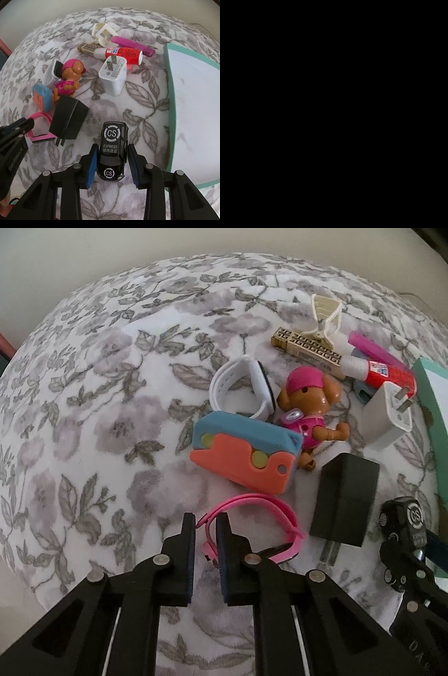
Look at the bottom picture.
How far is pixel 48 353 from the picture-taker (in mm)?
267

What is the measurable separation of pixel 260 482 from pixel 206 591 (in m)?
0.085

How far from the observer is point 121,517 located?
0.486 ft

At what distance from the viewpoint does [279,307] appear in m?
0.216

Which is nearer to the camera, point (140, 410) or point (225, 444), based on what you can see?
point (225, 444)

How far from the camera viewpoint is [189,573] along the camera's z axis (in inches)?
2.77

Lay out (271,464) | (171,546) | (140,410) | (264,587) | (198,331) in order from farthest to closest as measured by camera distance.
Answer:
(198,331) > (140,410) > (271,464) > (171,546) > (264,587)

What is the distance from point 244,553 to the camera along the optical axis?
83 millimetres

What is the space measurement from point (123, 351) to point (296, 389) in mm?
201

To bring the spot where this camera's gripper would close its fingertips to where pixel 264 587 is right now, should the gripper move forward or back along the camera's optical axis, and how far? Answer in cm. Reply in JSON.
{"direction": "back", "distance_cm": 6.8}

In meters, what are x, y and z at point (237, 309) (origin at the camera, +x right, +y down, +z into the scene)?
(0.022, -0.180, 0.224)

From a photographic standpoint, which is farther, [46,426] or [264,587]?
[46,426]

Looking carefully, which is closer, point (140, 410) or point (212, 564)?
point (212, 564)

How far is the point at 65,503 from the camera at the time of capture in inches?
6.18

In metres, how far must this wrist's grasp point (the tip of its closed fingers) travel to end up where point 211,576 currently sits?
0.043

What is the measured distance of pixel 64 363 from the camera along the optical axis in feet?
0.776

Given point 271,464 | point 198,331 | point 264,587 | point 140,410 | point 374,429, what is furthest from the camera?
point 198,331

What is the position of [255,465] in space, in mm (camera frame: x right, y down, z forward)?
(18, 8, 122)

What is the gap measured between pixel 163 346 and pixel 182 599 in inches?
9.14

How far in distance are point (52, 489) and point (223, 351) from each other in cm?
22.6

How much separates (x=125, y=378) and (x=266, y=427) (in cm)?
16.5

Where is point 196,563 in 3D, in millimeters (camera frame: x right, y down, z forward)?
(-18, 77, 132)

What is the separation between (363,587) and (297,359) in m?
0.207

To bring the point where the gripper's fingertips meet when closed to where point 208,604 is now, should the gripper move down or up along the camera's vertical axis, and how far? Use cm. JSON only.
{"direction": "down", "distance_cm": 6.4}

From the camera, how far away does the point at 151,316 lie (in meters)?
0.218

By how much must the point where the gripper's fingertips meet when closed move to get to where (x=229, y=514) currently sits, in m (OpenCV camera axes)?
(0.017, 0.000, 0.016)

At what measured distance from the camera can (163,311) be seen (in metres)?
0.218
